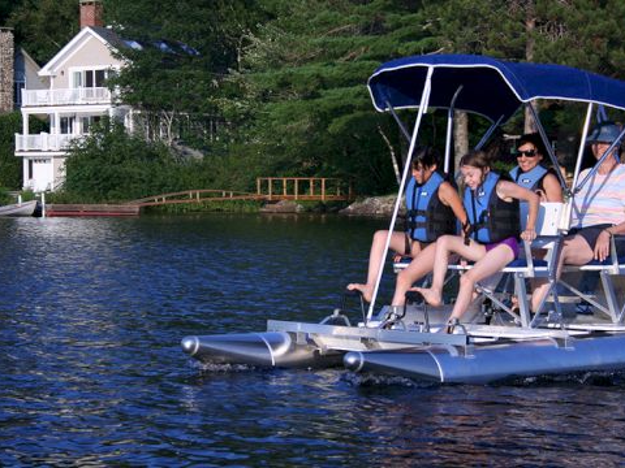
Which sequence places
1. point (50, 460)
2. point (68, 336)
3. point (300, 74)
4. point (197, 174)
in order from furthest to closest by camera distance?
point (197, 174)
point (300, 74)
point (68, 336)
point (50, 460)

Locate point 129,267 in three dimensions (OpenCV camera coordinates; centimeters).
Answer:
(-396, 72, 3100)

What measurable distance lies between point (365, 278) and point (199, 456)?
15880mm

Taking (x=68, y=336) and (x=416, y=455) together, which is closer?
(x=416, y=455)

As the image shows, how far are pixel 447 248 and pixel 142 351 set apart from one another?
4713 mm

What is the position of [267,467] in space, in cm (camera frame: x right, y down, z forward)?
(-36, 185, 1135)

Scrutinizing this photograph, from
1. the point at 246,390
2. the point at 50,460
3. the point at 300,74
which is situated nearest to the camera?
the point at 50,460

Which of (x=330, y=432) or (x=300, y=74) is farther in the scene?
(x=300, y=74)

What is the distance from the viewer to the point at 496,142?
15.2m

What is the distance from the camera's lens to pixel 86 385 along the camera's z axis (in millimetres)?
15038

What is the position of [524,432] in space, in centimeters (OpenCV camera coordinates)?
(185, 173, 1250)

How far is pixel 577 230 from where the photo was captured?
1548 cm

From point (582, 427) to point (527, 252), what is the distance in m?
2.29

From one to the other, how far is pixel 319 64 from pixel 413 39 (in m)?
3.91

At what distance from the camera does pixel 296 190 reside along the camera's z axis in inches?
2408

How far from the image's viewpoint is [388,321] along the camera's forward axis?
48.2 feet

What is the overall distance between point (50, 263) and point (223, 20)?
41.3 meters

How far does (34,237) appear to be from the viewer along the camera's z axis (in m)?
43.4

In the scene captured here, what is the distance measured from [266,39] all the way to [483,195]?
47637 millimetres

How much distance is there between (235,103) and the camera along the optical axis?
6461 centimetres

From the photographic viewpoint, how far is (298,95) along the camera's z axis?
2309 inches

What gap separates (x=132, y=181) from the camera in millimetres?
66158

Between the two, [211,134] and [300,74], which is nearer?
[300,74]
